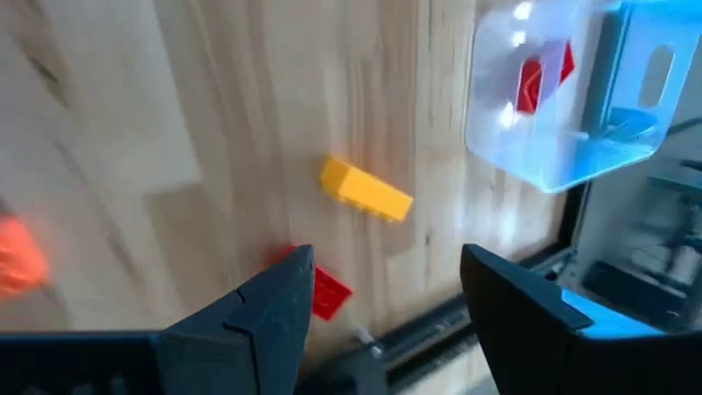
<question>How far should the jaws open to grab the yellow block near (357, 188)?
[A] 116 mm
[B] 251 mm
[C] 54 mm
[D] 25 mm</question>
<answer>[D] 25 mm</answer>
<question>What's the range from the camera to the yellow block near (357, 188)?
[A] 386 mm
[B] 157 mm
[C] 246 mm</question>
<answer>[C] 246 mm</answer>
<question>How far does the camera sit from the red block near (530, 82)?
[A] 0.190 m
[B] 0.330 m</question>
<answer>[B] 0.330 m</answer>
